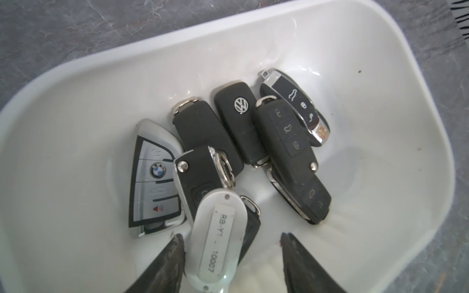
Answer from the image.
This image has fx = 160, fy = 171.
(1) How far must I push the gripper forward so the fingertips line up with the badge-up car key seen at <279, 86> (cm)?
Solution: 9.0 centimeters
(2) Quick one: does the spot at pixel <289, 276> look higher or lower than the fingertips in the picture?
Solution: lower
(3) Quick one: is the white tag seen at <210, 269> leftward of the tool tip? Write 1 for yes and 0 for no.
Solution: 1
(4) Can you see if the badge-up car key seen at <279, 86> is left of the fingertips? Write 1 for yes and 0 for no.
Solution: 0
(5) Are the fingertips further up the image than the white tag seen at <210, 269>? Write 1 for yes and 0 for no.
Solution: 1
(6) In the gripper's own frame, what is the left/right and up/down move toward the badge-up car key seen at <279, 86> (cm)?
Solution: right: 4.1 centimeters, up: 6.8 centimeters
